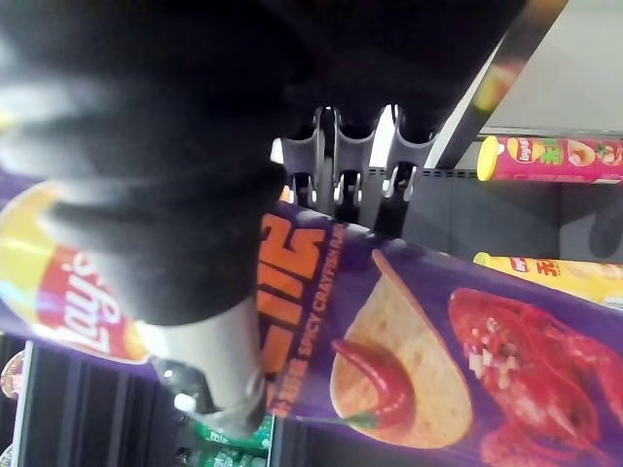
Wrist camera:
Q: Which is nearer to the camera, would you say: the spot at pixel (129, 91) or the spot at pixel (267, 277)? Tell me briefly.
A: It's the spot at pixel (129, 91).
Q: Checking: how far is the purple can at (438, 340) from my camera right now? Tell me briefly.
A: 8.8cm.
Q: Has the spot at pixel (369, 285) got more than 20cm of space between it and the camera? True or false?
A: False.
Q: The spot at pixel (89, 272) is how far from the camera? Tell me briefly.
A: Maybe 8.2cm.
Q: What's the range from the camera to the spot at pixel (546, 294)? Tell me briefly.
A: 9.8cm, roughly.
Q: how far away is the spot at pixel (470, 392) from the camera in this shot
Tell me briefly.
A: Its depth is about 8.6cm.
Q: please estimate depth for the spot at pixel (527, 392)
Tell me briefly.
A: The camera is 8.5cm from the spot at pixel (527, 392).
